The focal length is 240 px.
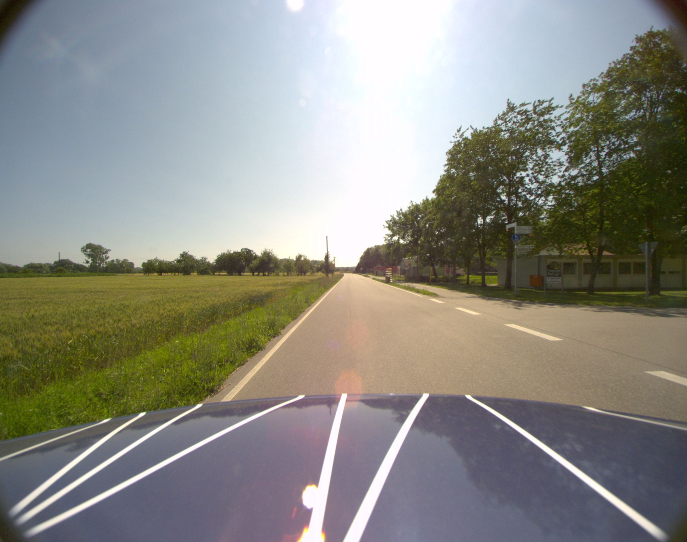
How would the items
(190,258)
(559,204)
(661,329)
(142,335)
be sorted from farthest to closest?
(190,258)
(559,204)
(661,329)
(142,335)

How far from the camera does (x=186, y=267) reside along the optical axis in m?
73.4

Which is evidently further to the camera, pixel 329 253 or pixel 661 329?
pixel 329 253

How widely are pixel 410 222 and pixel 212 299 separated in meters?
34.7

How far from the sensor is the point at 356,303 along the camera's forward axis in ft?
39.9

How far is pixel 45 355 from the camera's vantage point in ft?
11.0

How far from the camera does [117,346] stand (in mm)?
4265

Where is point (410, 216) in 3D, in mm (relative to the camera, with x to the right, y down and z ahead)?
(10556, -9177, 38554)

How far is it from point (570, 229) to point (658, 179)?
673 cm

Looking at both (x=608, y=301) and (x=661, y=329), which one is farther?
(x=608, y=301)

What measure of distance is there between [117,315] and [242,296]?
4022mm

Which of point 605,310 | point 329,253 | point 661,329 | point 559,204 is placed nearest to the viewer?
point 661,329

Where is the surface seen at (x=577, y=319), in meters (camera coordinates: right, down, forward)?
(7.21, 1.44, 7.49)

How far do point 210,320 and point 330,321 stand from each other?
3.59m

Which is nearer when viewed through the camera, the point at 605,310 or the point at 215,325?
the point at 215,325

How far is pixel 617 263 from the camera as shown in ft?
67.4

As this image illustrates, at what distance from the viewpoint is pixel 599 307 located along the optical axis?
10083 mm

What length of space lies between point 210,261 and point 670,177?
83.4 metres

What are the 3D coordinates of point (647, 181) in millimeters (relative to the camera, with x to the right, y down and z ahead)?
(13833, -4218, 11037)

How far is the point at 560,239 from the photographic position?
595 inches

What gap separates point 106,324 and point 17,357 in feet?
5.52

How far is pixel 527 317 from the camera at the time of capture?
25.8 feet

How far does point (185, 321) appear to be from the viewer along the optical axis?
19.6ft
